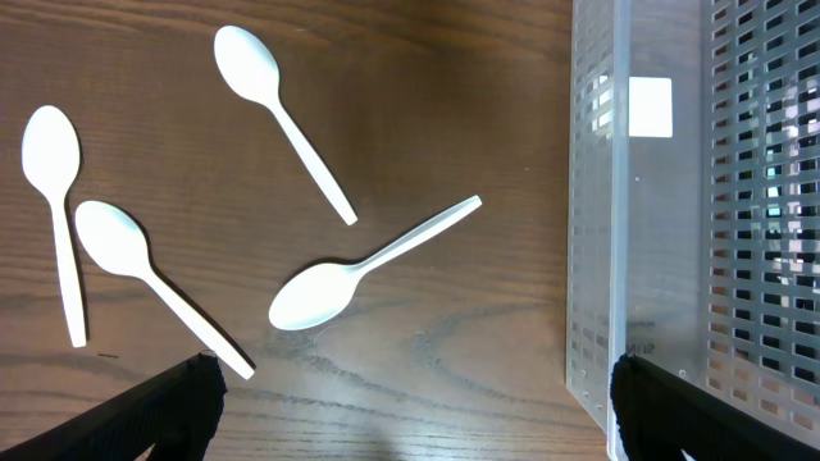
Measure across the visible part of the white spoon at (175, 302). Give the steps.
True size ≈ 16.8 cm
Endpoints: (79, 206), (249, 376)
Apparent size = sqrt((249 - 79)^2 + (376 - 206)^2) = 240 px
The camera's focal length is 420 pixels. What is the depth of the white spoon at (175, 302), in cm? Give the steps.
Distance = focal length * true size / apparent size = 420 * 16.8 / 240 = 29.4 cm
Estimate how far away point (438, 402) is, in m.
0.302
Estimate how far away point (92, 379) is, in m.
0.287
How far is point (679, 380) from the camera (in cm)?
7.7
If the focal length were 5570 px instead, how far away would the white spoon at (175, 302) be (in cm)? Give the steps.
Distance = focal length * true size / apparent size = 5570 * 16.8 / 240 = 389.9 cm
